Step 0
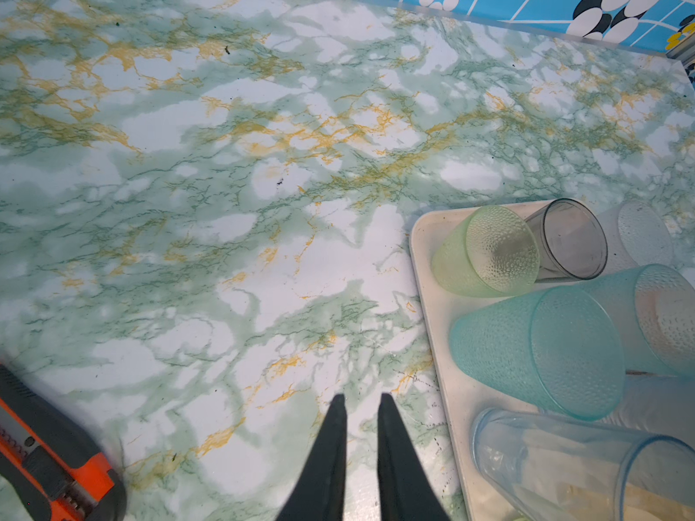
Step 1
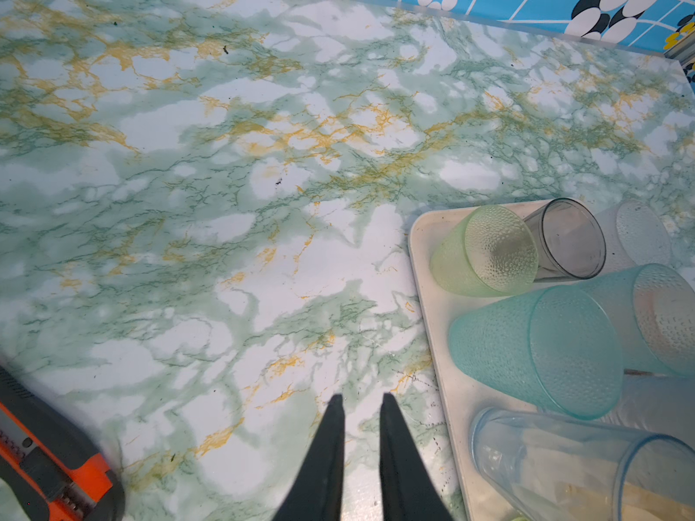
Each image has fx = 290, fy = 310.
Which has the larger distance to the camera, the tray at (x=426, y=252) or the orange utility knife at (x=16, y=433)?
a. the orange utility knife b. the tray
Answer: b. the tray
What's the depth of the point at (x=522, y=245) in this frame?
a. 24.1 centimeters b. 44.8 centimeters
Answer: a. 24.1 centimeters
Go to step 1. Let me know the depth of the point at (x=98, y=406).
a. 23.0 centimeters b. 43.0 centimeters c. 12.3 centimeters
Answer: a. 23.0 centimeters
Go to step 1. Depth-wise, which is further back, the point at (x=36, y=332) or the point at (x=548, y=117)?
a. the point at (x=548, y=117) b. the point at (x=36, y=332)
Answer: a. the point at (x=548, y=117)
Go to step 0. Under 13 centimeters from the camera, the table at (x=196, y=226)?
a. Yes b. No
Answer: b. No
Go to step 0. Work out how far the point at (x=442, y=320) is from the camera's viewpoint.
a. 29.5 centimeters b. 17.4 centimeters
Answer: a. 29.5 centimeters
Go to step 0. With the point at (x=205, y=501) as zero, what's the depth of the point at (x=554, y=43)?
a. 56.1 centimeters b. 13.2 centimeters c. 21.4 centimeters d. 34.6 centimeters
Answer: c. 21.4 centimeters
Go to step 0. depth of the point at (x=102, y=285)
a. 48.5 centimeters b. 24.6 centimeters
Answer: b. 24.6 centimeters
